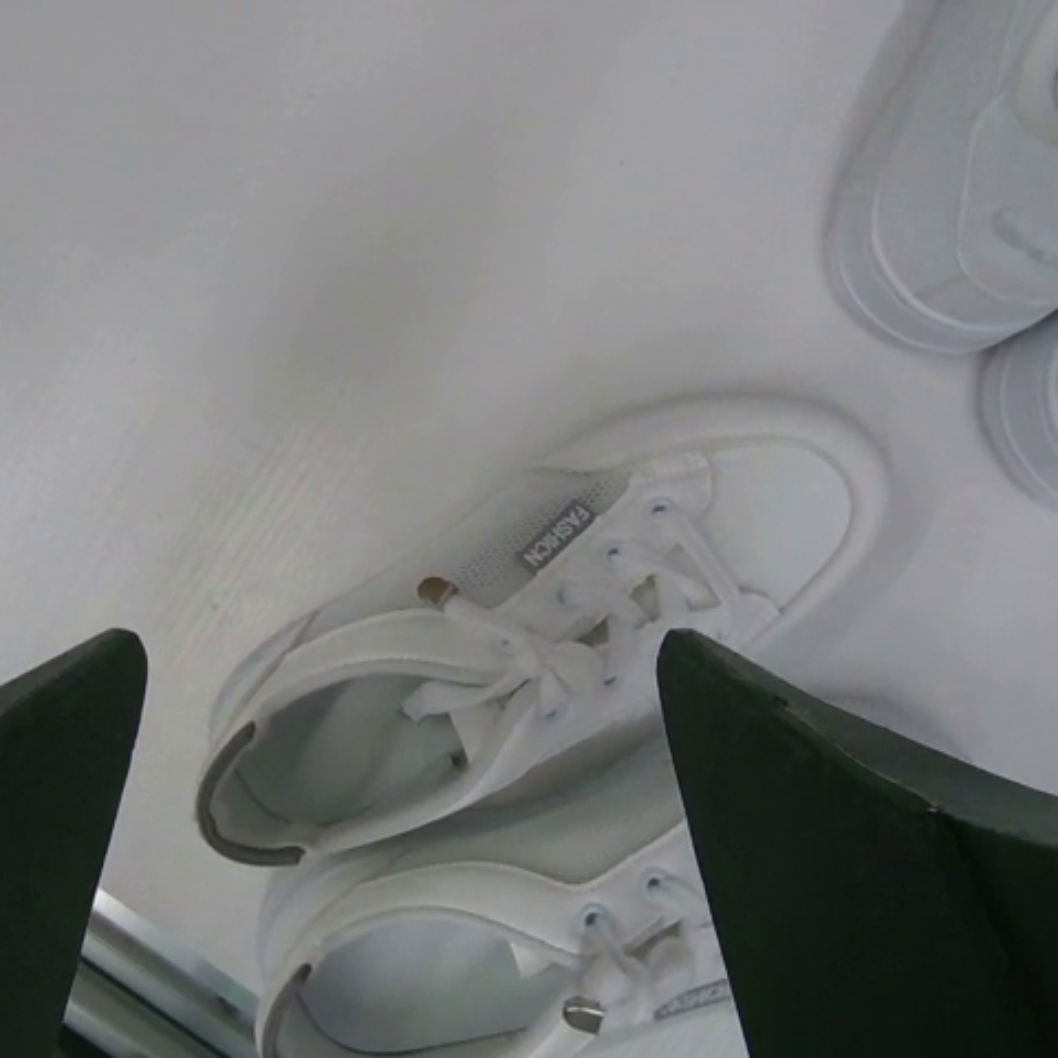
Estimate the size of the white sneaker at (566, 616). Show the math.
Physical size ≈ 22.4 cm
Endpoints: (214, 846), (853, 430)
Size in the image = sqrt((853 - 214)^2 + (846 - 430)^2) = 762 px
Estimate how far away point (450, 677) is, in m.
0.24
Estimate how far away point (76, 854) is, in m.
0.12
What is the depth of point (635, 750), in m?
0.30
